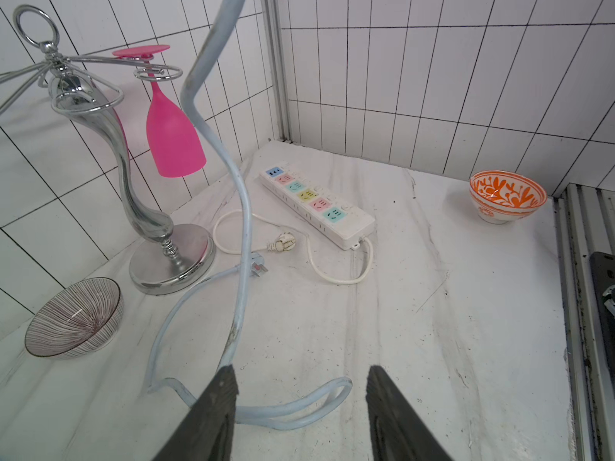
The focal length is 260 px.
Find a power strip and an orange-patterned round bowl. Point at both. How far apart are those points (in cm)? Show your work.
Power strip: at (345, 223), depth ≈ 46.3 cm
Orange-patterned round bowl: at (507, 196), depth ≈ 48.7 cm
Difference in the image plane ≈ 31.0 cm
Depth difference = 48.7 - 46.3 = 2.4 cm
Total distance = √(difference in the image plane² + depth difference²) = √(31.0² + 2.4²) = 31.1 cm
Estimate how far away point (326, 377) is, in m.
0.32
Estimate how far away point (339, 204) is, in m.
0.50
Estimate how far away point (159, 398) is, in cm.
32.0
